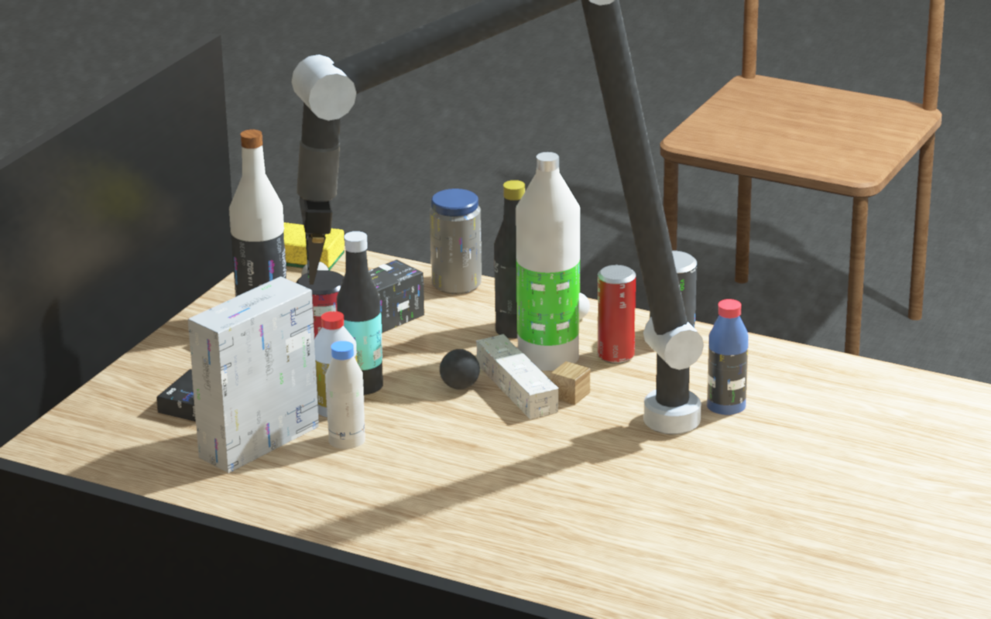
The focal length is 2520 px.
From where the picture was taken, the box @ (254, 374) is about 3.30 m away.
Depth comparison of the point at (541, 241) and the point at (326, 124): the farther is the point at (541, 241).
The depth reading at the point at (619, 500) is 3.24 m.
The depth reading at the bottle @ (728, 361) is 3.40 m.
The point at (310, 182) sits 3.02 m from the camera.
